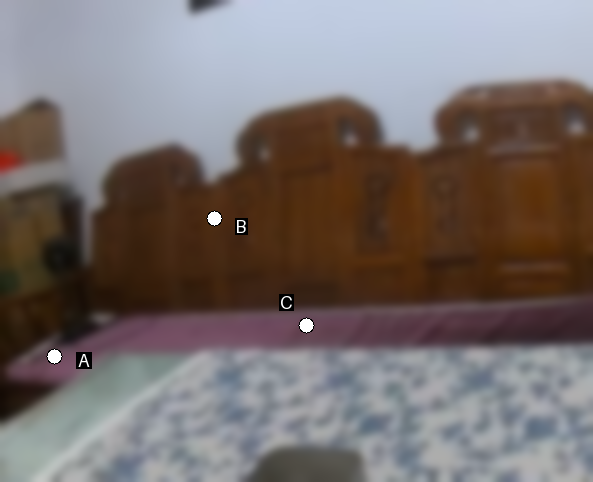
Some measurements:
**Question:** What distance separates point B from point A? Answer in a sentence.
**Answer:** Measured point to point, point B and point A are 2.5 feet apart.

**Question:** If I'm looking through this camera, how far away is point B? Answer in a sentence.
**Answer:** Looking through the camera, point B is about 6.4 feet away.

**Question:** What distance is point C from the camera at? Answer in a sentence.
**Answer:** Point C lies at roughly 5.1 feet from the camera.

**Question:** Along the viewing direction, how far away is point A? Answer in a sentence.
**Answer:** Point A sits 5.6 feet from the camera.

